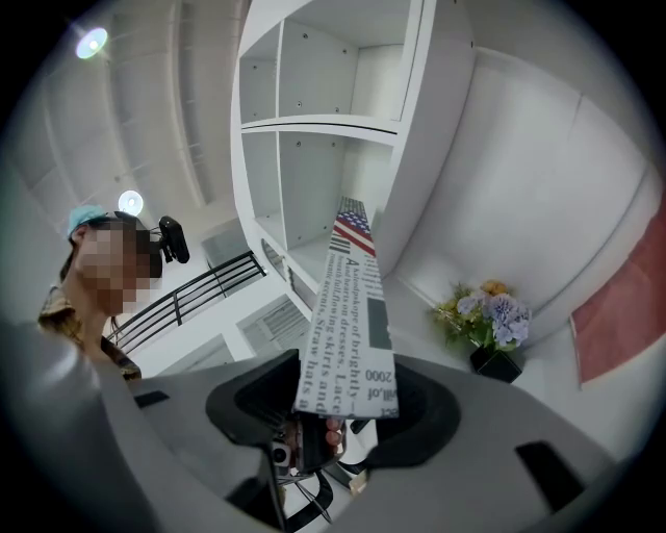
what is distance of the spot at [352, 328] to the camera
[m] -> 0.076
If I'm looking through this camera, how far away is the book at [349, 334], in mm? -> 74
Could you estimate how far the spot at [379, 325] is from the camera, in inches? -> 3.1
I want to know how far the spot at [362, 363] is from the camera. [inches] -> 2.5
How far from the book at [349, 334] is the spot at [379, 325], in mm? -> 18
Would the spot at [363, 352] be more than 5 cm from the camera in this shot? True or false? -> true
